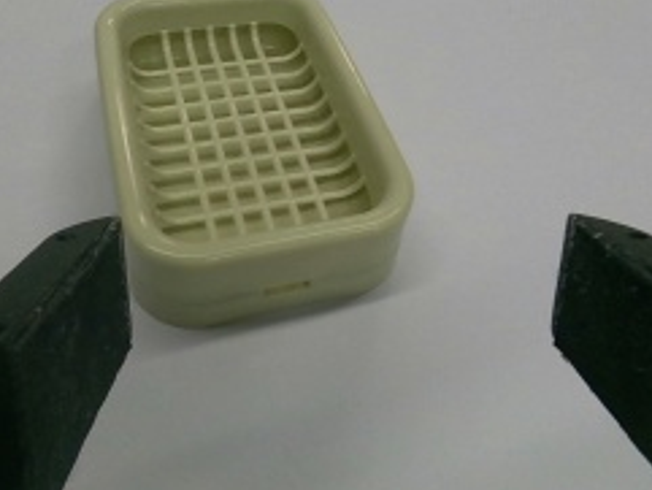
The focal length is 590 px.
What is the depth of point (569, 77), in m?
0.260
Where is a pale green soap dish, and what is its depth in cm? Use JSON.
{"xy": [263, 180], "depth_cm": 18.9}
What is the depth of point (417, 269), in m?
0.193
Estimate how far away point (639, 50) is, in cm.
27.5
